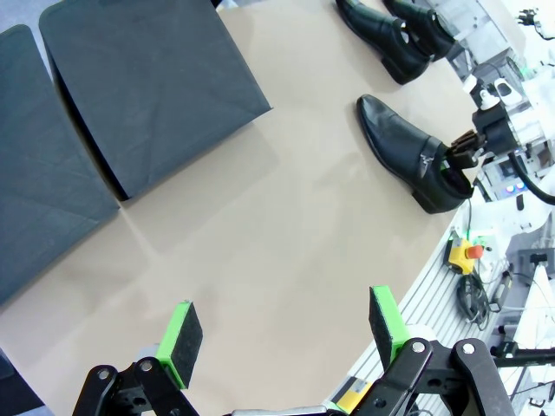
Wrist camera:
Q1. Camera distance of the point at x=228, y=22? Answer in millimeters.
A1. 474 millimeters.

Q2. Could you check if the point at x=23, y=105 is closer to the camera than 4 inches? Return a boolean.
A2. False

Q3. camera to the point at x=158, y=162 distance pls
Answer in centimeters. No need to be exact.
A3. 32 centimeters.

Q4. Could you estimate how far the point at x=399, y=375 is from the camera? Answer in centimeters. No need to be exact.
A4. 8 centimeters.

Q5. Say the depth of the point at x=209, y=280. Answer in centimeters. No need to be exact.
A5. 38 centimeters.

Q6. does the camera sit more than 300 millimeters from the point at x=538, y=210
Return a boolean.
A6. True

